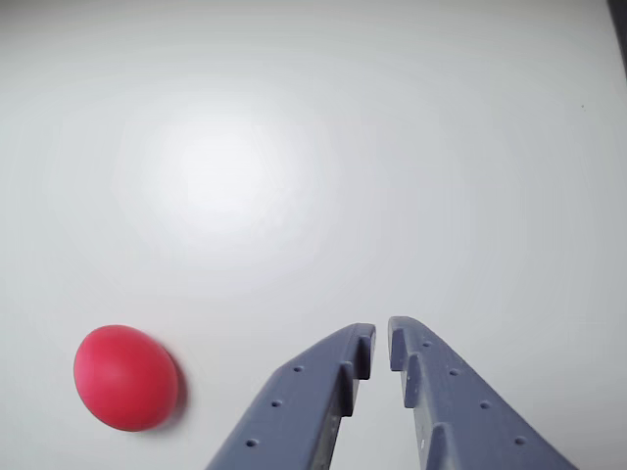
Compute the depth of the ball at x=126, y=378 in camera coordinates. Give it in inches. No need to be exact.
10

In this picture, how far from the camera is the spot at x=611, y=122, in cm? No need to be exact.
34

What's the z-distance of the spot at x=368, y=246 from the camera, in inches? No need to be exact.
13

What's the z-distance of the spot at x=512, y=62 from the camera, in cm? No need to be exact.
35

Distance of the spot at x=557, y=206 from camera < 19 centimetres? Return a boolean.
False

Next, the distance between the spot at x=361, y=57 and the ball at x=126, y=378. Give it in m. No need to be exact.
0.25

